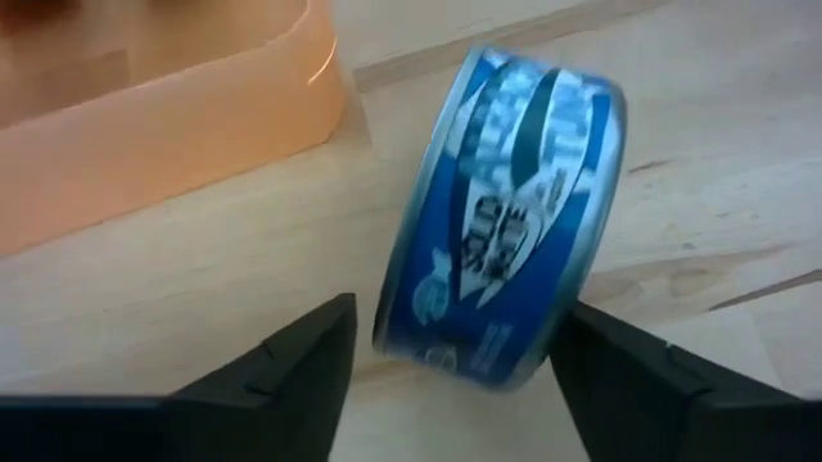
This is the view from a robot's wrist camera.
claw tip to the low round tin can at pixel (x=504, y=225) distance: 39 mm
